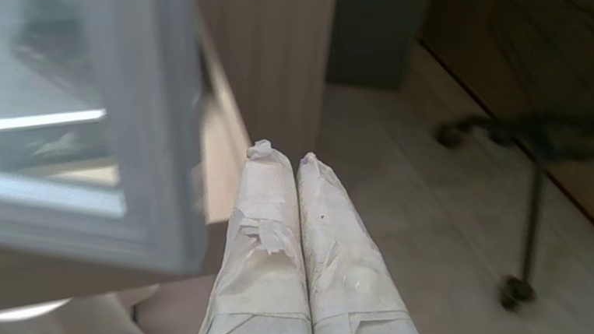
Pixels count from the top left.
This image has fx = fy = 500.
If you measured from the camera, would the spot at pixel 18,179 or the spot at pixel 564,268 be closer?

spot at pixel 18,179

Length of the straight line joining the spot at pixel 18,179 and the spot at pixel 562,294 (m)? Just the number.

1.65

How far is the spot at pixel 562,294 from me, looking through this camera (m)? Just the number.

1.62

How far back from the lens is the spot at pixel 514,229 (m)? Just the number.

1.78

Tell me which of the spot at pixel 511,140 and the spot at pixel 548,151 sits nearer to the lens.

spot at pixel 548,151

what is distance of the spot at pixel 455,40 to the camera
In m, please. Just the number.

2.29

